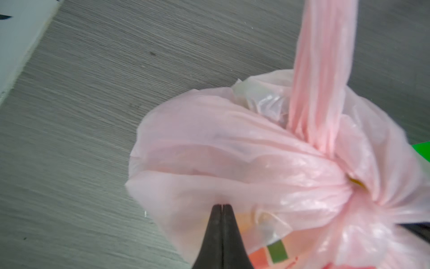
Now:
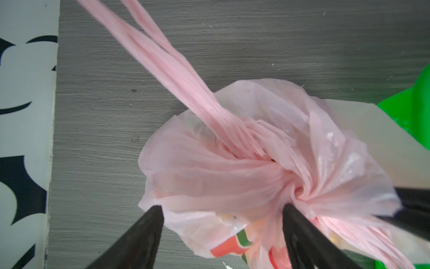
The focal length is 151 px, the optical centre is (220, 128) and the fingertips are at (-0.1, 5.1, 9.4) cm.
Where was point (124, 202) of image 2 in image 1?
[90, 177]
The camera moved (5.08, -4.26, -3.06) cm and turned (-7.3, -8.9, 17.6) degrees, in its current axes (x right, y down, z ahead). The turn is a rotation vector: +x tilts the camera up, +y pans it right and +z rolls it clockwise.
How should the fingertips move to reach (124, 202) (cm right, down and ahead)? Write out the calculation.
In image 1: (90, 177)
Lens distortion: small
Without the rotation = (90, 177) rotated by (7.3, 8.9, -17.6) degrees = (145, 181)
Shift in x = 145 - 124 = 21 px
Pixels from centre = 145 - 220 = -75 px
Depth = (focal length × move right - pixels from centre × move ahead) / shift = (151 × 5.08 - (-75) × (-3.06)) / 21 = (767.08 - 229.5) / 21 = 537.58 / 21 = 25.6 cm
Right of the camera ≈ -16.5 cm
Down from the camera ≈ 11.8 cm
From the fingertips = (right, down, depth) - fingertips = (-16.5, 11.8, 25.6) - (-0.1, 5.1, 9.4) = (-16.4, 6.7, 16.2) cm
Between the fingers? no
